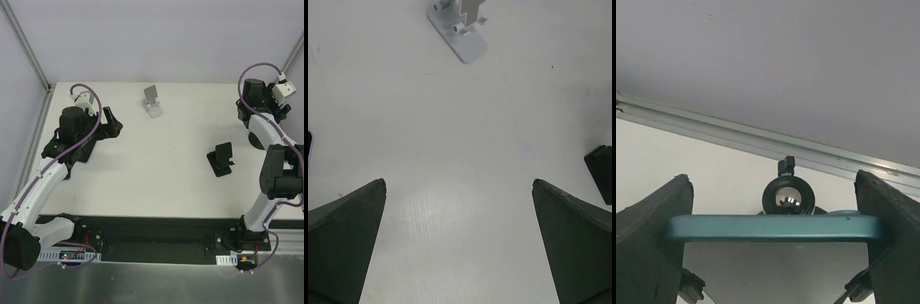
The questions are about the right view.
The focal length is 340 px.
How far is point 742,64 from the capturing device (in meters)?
0.347

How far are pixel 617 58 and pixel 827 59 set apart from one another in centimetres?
26.4

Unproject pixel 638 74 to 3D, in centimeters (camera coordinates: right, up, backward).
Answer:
(-16.3, 9.8, -43.2)

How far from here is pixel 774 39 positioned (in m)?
0.303

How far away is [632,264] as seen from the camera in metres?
0.089

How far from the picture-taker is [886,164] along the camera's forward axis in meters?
0.372

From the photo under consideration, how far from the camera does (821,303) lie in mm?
191

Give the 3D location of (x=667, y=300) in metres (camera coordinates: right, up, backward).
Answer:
(-0.033, -0.048, -0.114)

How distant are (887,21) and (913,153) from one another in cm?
17.3

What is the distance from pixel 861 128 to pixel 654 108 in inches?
10.54

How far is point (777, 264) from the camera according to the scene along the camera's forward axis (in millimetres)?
119

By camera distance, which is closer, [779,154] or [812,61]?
[812,61]

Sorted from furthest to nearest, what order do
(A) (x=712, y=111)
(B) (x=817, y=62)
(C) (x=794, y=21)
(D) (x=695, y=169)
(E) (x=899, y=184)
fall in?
(A) (x=712, y=111) > (D) (x=695, y=169) > (E) (x=899, y=184) > (B) (x=817, y=62) > (C) (x=794, y=21)

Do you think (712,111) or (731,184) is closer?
(731,184)

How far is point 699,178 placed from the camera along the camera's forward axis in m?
0.377

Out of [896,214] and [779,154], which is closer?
[896,214]

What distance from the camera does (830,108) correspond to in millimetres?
360

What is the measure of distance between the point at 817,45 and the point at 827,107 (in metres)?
0.085

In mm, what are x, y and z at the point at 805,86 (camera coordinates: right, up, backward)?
(38, 66, -344)

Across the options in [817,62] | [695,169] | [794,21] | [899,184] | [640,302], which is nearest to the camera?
[640,302]

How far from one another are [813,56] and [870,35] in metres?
0.057

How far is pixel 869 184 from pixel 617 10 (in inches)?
12.64

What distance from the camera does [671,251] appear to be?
0.370 feet
